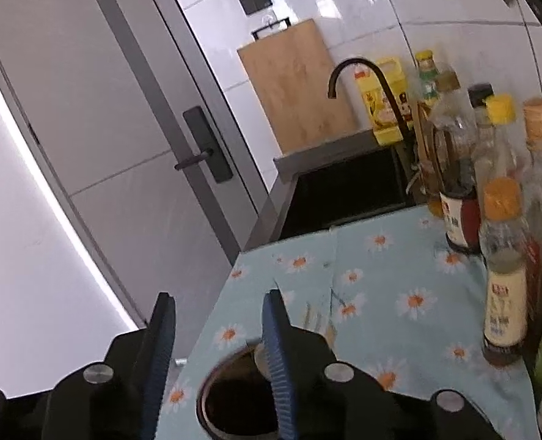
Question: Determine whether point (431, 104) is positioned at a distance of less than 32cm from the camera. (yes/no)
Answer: no

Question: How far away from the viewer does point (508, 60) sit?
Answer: 33.6cm from the camera.

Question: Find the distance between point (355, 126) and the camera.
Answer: 111.2cm.

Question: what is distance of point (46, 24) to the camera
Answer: Estimated at 112.0cm.

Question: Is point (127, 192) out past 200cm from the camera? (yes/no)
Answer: no

